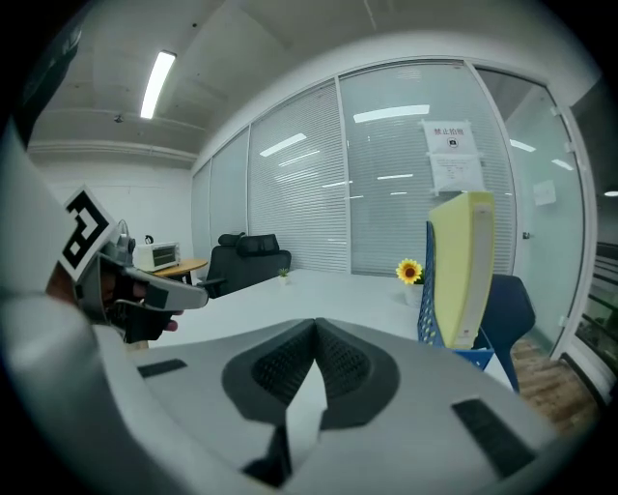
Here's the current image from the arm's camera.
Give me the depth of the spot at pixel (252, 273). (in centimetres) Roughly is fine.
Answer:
Estimated at 109 cm.
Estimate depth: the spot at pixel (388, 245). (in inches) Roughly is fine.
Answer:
Depth: 33 in.
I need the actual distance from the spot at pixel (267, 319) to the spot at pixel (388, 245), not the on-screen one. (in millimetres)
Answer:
Estimated: 767 mm.
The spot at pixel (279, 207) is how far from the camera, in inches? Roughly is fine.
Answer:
Estimated at 49 in.
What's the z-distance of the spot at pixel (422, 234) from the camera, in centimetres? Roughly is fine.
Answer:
Somewhere near 73 cm.
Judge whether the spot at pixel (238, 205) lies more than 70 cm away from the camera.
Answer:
yes
